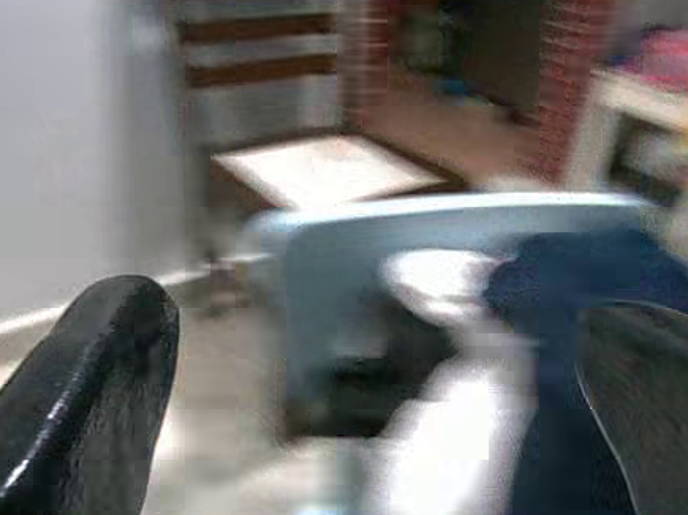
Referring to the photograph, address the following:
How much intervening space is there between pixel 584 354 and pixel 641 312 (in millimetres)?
12

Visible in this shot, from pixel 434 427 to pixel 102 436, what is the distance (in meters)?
0.359

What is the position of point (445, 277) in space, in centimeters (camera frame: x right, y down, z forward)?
(8.7, 1.7, 55.2)

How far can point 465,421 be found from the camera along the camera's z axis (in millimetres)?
392

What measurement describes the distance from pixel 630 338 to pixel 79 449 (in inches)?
2.80

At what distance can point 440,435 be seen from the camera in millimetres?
397

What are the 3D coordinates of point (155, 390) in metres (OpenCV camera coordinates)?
(-0.026, 0.019, 0.088)

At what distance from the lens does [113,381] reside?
0.237 feet

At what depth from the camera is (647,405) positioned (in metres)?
0.084

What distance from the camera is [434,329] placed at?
503 millimetres

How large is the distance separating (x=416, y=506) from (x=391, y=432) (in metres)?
0.098

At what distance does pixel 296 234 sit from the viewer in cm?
56.7

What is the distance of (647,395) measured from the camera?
0.084 meters

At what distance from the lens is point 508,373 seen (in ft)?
1.313

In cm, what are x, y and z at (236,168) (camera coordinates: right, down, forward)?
(-19.4, -16.0, 115.3)

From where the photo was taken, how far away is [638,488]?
0.087 m
